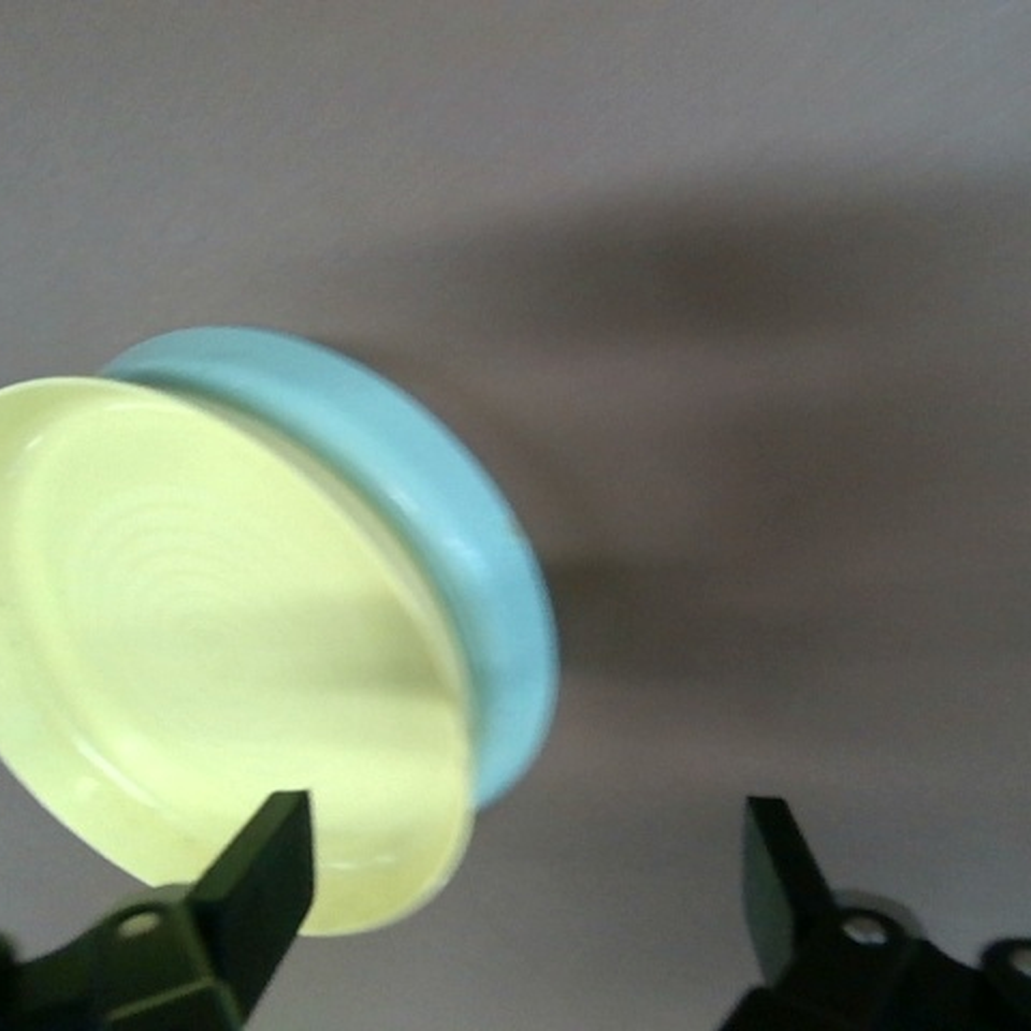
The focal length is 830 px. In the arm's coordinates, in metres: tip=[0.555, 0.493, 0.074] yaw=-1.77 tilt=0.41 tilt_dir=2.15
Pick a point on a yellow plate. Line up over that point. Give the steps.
Yellow plate: pixel (181, 628)
Where the gripper would land: (629, 628)
Error right in the image ≈ -0.122 m
Error up in the image ≈ 0.001 m
Image right, in the arm's axes = (cos(yaw), sin(yaw)) = (cos(-1.77), sin(-1.77)) = (-0.198, -0.980)
Image up, in the arm's axes = (-sin(yaw), cos(yaw)) = (0.980, -0.198)
Move = error right * image right + error up * image up = -0.122 * (-0.198, -0.980) + 0.001 * (0.980, -0.198) = (0.025, 0.119) m
Goal = tip + move = (0.555, 0.493) + (0.025, 0.119) = (0.580, 0.612) m
Length of the move = sqrt(0.025^2 + 0.119^2) = 0.122 m
Lined up before moving (within 0.02 m)? 0.122 >= 0.02, so no
